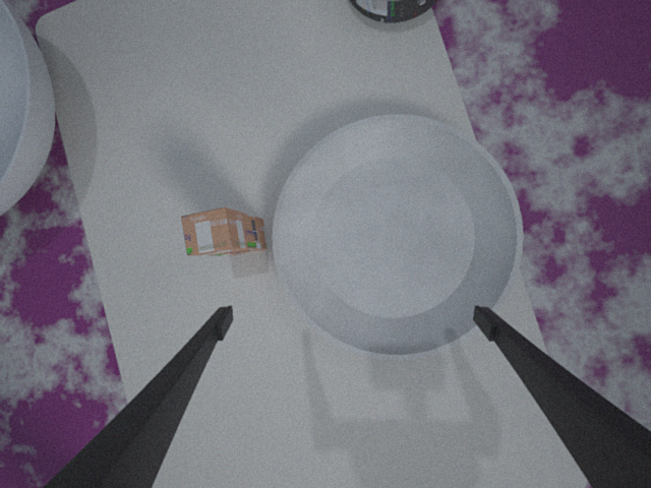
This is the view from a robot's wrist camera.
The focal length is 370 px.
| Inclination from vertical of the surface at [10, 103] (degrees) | 90 |
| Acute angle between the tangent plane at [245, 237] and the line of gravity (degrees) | 0 |
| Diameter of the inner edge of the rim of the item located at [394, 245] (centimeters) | 17.3 |
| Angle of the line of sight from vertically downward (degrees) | 9 |
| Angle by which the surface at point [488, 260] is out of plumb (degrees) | 53 |
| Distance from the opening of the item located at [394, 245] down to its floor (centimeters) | 1.9 |
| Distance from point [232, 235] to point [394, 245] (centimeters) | 12.5 |
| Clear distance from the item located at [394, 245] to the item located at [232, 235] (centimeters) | 1.0 |
